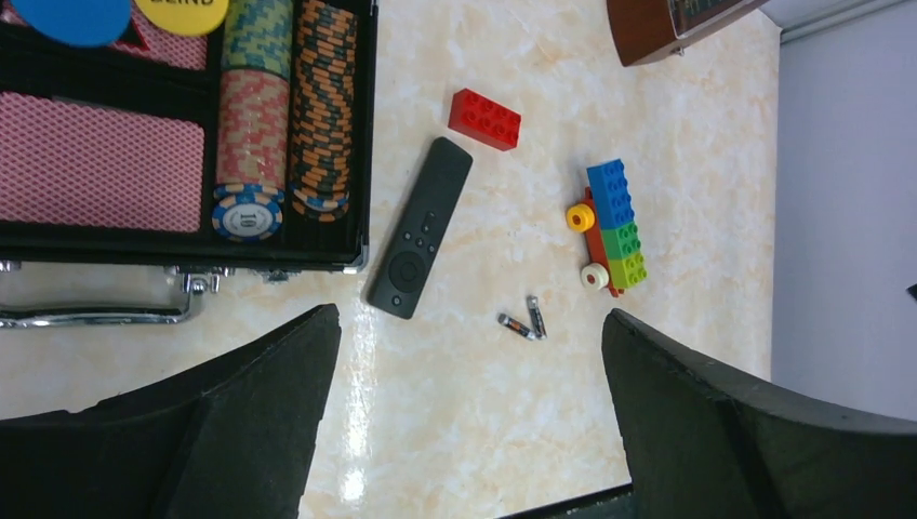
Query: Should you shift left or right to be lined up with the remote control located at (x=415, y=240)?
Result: I'd say left.
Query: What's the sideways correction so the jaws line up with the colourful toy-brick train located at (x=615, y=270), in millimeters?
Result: My estimate is 151 millimeters right.
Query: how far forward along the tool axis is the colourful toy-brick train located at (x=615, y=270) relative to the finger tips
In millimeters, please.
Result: 216 millimeters or so.
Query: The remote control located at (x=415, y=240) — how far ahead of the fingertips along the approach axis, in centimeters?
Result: 16.9 centimeters along the approach axis.
